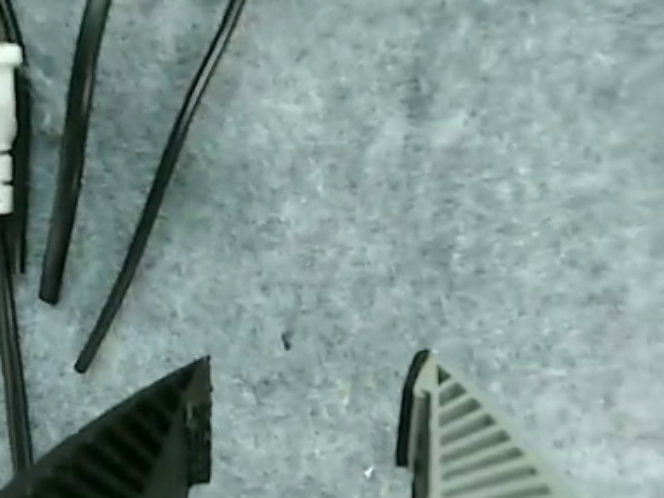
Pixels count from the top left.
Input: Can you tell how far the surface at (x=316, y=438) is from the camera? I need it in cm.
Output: Looks like 18.0 centimetres.
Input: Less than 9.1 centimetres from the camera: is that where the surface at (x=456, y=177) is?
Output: No.
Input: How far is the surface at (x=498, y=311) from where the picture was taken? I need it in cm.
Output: Roughly 17.4 centimetres.
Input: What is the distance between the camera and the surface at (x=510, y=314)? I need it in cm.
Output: That's 17.4 centimetres.
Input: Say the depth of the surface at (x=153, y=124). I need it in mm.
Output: The camera is 175 millimetres from the surface at (x=153, y=124).
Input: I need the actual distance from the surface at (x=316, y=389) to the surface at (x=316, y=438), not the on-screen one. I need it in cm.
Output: Somewhere around 1.1 centimetres.
